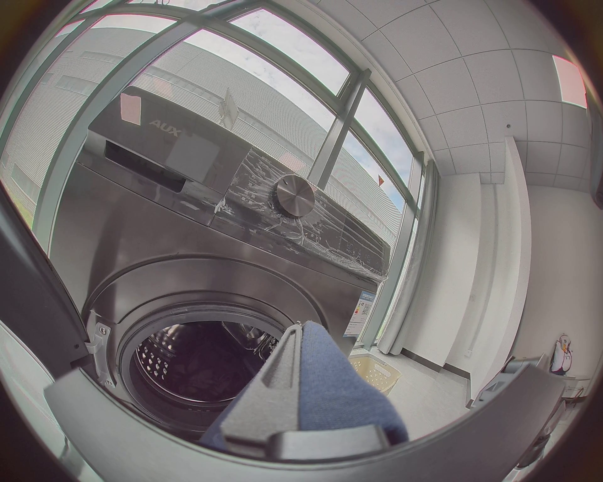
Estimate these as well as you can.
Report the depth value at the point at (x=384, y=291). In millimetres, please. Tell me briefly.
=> It's 1770 millimetres away.
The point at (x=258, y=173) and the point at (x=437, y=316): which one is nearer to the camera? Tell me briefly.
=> The point at (x=258, y=173) is the nearer one.
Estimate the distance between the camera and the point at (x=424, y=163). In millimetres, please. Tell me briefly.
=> Roughly 2066 millimetres.
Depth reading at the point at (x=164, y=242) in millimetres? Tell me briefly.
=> I'd say 149 millimetres.
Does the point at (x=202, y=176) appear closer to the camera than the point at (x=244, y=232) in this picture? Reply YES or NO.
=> YES
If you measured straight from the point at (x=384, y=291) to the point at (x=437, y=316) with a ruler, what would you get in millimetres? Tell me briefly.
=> They're about 851 millimetres apart.
